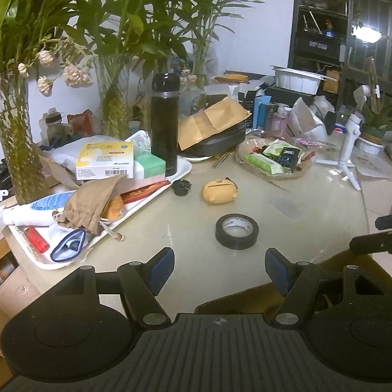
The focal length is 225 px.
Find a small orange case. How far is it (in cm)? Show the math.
Pixel: (220, 190)
Edge pixels: (201, 195), (238, 188)
Size in the image = sqrt((238 - 201)^2 + (195 - 188)^2) = 38 px
Physical size: about 7.3 cm
Depth = focal length * physical size / size in the image = 225 * 7.3 / 38 = 43.2 cm
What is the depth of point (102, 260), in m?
0.298
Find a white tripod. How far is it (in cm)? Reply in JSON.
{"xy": [350, 136], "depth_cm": 56.7}
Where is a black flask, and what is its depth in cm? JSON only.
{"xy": [164, 123], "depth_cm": 45.2}
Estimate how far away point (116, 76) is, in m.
0.415
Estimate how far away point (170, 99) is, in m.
0.426
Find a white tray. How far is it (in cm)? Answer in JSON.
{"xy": [173, 178], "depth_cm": 47.8}
